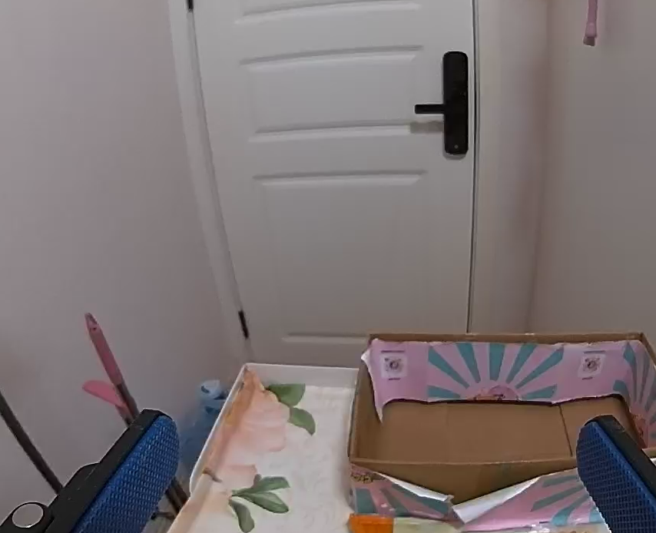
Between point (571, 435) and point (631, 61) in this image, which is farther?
point (631, 61)

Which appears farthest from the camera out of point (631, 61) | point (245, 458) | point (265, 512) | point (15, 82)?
point (15, 82)

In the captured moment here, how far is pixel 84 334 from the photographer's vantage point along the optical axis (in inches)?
35.87

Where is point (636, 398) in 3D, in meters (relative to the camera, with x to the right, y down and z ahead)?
(0.344, 0.148, 0.436)

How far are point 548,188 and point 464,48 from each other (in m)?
0.427

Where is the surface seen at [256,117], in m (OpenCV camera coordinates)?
(-0.203, -0.412, 1.267)

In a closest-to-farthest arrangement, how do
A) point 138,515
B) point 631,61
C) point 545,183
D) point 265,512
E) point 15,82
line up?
point 138,515
point 265,512
point 631,61
point 15,82
point 545,183

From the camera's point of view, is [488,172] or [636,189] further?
[488,172]

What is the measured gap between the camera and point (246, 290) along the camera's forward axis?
1.542 metres

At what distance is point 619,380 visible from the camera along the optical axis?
1.534ft

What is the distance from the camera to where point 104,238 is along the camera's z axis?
0.986 m

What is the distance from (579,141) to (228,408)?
0.827 metres

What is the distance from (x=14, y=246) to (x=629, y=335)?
3.111ft

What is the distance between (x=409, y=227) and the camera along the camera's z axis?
1.340 m

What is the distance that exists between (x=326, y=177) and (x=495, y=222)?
494mm

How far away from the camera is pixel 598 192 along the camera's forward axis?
0.767m

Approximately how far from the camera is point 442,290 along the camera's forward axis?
142.0 cm

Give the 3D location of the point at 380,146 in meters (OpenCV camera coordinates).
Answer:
(0.138, -0.325, 1.245)

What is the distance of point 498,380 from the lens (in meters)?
0.495

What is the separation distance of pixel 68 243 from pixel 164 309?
0.412 m

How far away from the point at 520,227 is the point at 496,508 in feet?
3.472

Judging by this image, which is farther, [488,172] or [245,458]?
[488,172]

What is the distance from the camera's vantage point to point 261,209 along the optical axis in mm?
1397
